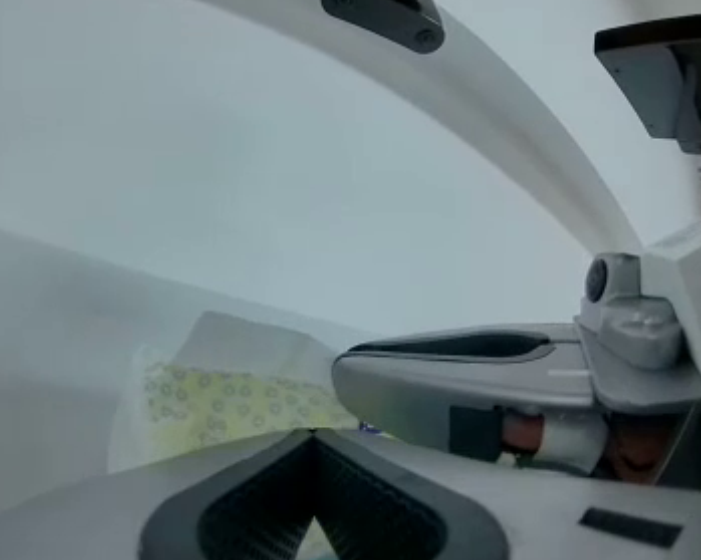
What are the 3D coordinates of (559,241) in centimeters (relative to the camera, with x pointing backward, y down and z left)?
(-123.5, -17.0, -93.0)

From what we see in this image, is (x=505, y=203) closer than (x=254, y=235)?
No

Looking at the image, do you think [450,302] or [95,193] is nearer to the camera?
[95,193]

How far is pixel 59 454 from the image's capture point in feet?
1.426

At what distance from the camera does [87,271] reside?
1.556 feet

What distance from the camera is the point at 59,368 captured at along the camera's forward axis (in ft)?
1.420

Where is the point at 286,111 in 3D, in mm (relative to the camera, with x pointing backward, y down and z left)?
(-618, -380, 136)

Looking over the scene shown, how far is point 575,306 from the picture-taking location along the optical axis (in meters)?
1.442

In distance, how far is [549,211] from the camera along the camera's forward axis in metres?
1.154

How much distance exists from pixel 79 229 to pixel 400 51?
892 millimetres

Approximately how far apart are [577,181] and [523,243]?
14.97 inches

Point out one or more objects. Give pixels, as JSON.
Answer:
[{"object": "pack", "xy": [229, 398]}]

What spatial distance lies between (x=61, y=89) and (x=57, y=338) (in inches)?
20.09

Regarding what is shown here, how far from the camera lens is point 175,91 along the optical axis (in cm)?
50.1

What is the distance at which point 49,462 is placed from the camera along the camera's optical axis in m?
0.418

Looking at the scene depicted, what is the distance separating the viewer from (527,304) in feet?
3.916

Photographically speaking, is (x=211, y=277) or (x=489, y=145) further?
(x=489, y=145)

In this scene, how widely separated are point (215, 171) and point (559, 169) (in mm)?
1235
